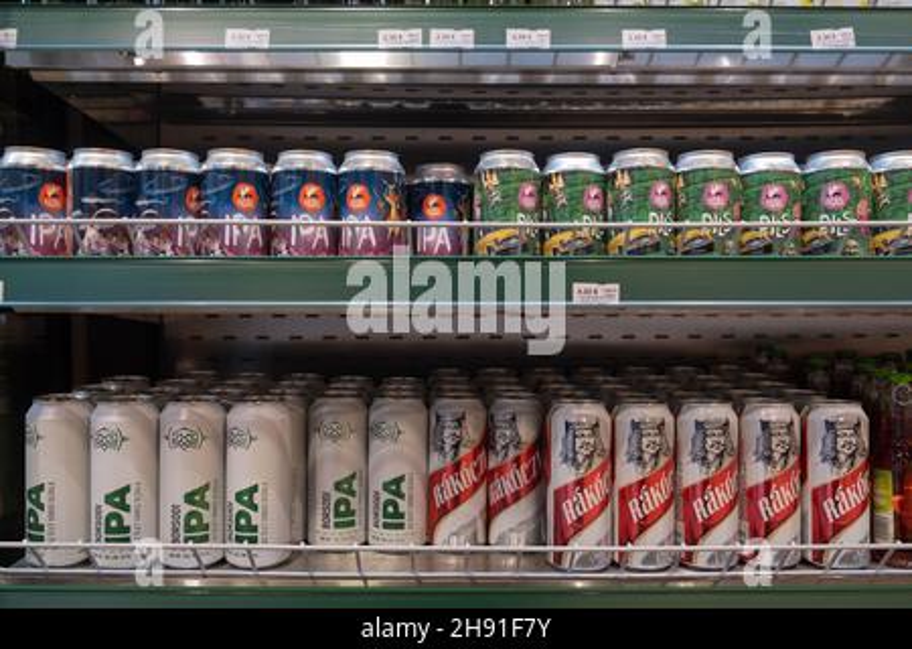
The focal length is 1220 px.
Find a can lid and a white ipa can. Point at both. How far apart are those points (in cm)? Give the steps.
Can lid: pixel (706, 161), depth ≈ 123.0 cm
White ipa can: pixel (124, 477), depth ≈ 120.9 cm
Gap in the image plane ≈ 66.1 cm
Depth gap = 123.0 - 120.9 = 2.1 cm
Total distance = sqrt(gap in the image plane^2 + depth gap^2) = sqrt(66.1^2 + 2.1^2) = 66.1 cm
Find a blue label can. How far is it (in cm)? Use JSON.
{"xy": [234, 203], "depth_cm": 122.0}
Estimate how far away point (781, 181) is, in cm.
123.0
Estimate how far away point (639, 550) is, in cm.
118.6
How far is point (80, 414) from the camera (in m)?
1.22
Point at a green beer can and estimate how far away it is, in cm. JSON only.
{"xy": [641, 201], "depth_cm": 122.5}
